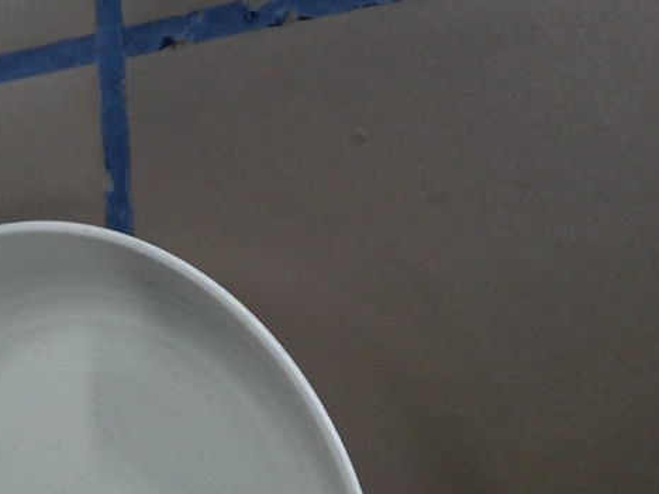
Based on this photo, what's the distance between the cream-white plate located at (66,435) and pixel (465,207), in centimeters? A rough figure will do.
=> 14cm.
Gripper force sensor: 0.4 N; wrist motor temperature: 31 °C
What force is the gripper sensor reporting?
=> The gripper force sensor is reporting 0.4 N.
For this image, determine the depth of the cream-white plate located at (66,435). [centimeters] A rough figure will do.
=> 20cm.
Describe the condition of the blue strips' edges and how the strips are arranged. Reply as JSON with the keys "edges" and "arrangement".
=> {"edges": "ragged and torn in places", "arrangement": "two strips crossing each other"}
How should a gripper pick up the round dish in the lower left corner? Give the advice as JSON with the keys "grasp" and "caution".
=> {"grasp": "pinch the raised rim with one finger inside and one outside", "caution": "use a gentle, steady grip and keep it level"}
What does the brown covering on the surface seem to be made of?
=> Brown paper
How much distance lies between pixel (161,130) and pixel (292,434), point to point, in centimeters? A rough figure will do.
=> 10cm.
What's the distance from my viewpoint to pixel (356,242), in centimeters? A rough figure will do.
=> 19cm.
